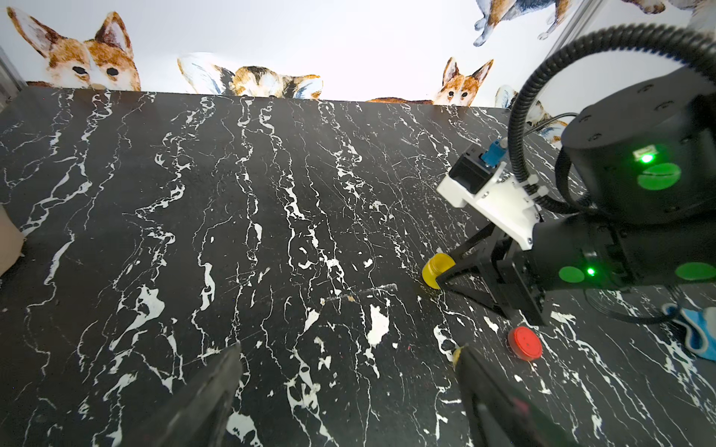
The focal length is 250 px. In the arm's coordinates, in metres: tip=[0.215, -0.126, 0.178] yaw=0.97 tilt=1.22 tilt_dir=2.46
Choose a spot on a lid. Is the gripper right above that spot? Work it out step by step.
Lid: at (528, 343)
Spot straight below the gripper: (308, 418)
Offset right in the image ≈ 0.242 m
Offset up in the image ≈ 0.068 m
Image right, in the arm's axes = (cos(yaw), sin(yaw)) = (cos(0.97), sin(0.97)) = (0.565, 0.825)
Image up, in the arm's axes = (-sin(yaw), cos(yaw)) = (-0.825, 0.565)
Move = offset right × image right + offset up × image up = 0.242 × (0.565, 0.825) + 0.068 × (-0.825, 0.565) = (0.081, 0.238) m
Goal = tip + move = (0.215, -0.126) + (0.081, 0.238) = (0.296, 0.112) m
Distance to move = √(0.081² + 0.238²) = 0.251 m
Lined up (within 0.02 m)? 0.251 ≥ 0.02, so no
